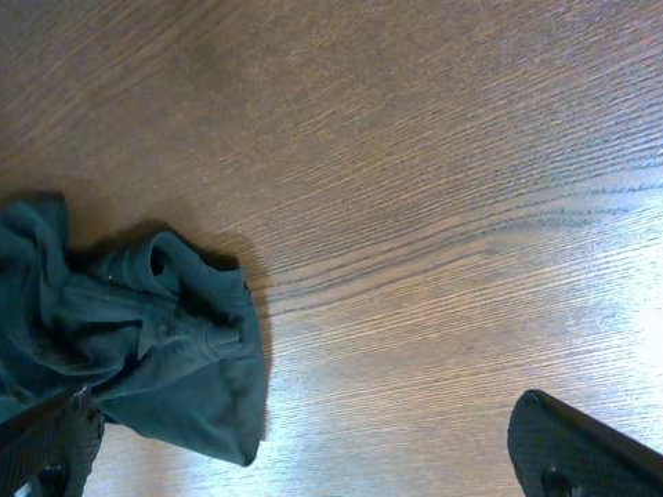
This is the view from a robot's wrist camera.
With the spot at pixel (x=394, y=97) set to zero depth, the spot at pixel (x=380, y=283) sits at 4.3 cm.
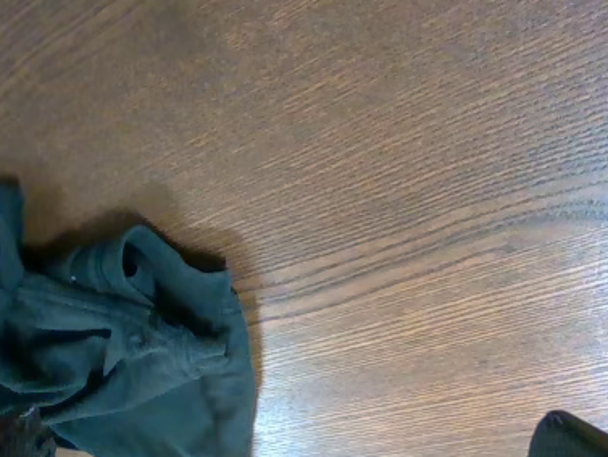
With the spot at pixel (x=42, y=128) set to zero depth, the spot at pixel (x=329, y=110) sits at -4.5 cm.
